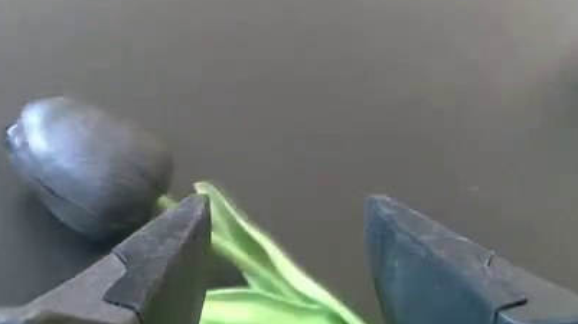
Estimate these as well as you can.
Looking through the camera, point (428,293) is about 8.0 centimeters away.
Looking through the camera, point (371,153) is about 19.8 centimeters away.
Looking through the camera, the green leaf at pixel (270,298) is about 13.9 centimeters away.
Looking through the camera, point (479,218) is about 20.7 centimeters away.
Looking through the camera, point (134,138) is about 12.7 centimeters away.
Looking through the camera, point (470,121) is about 23.6 centimeters away.
